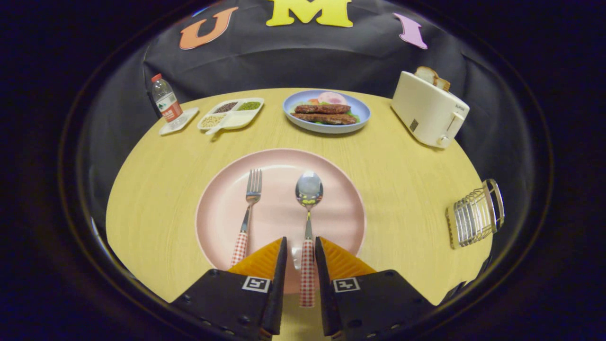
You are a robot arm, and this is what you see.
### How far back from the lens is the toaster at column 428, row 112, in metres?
0.226 metres

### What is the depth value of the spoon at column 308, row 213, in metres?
0.183 metres

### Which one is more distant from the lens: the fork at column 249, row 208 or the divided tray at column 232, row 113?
the divided tray

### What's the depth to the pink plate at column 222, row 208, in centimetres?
17.7 centimetres

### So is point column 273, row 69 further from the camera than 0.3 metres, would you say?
yep

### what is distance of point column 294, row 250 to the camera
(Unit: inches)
6.0 inches

